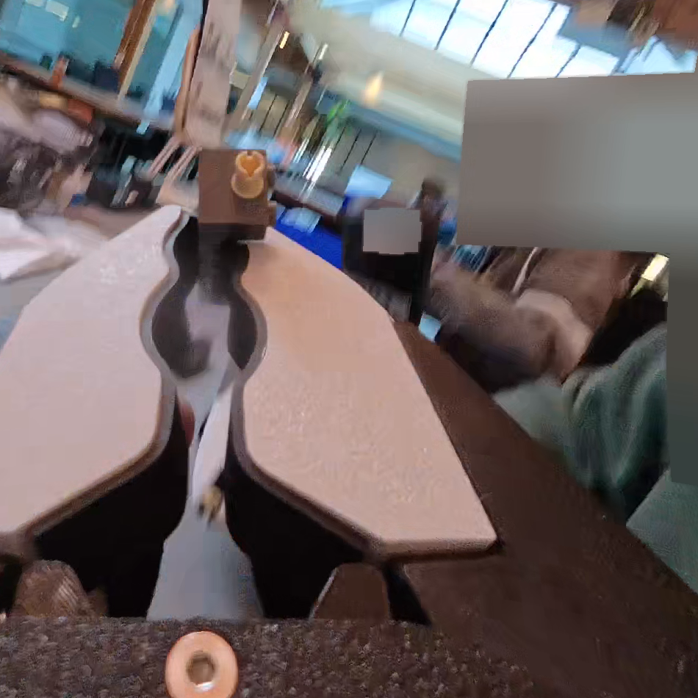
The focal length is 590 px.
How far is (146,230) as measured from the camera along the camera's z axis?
0.352ft

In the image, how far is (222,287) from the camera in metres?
0.118

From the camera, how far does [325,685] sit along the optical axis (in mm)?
54

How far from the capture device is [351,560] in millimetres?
69

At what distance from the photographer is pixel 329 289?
104mm

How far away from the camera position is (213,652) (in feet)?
0.177

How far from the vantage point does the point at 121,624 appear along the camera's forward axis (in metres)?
0.053

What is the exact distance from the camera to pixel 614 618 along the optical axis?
0.227 ft
